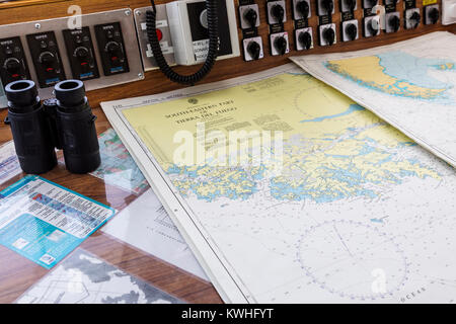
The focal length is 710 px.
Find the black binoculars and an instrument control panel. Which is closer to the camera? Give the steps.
Black binoculars: at (53, 127), depth ≈ 112.7 cm
Instrument control panel: at (46, 59), depth ≈ 125.3 cm
Compare the depths: 112.7 < 125.3
Answer: black binoculars
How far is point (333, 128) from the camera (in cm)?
118.6
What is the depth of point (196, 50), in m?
1.315
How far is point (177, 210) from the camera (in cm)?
102.4
